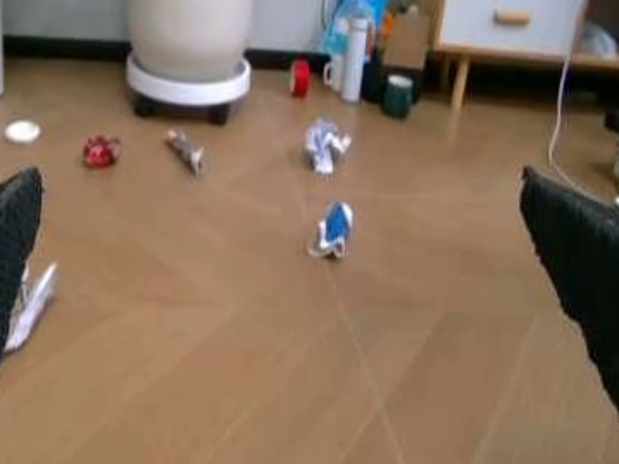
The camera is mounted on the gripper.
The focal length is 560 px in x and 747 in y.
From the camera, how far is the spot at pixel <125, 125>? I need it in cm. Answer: 156.6 centimetres
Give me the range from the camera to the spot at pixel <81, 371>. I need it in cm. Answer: 83.5 centimetres
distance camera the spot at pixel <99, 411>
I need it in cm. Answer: 78.7 centimetres
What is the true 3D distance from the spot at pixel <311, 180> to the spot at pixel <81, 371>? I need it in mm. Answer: 778 millimetres
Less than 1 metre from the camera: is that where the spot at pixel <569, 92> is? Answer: no
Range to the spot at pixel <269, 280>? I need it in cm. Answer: 110.6 centimetres
